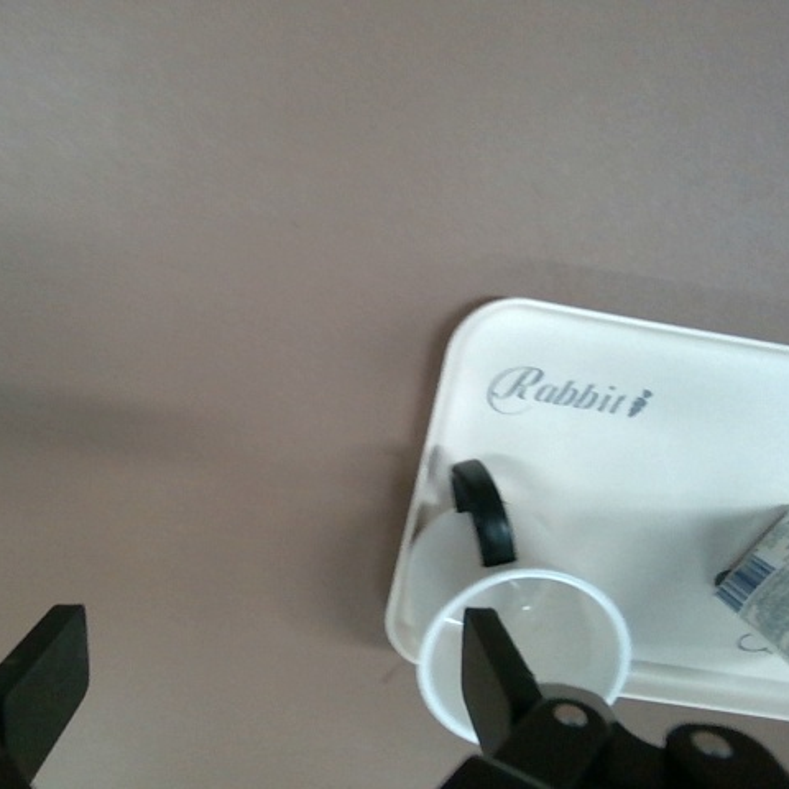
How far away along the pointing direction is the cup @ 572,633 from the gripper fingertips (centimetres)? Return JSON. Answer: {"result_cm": 15.6}
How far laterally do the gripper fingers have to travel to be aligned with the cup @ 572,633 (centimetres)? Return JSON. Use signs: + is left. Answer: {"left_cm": -14.3}
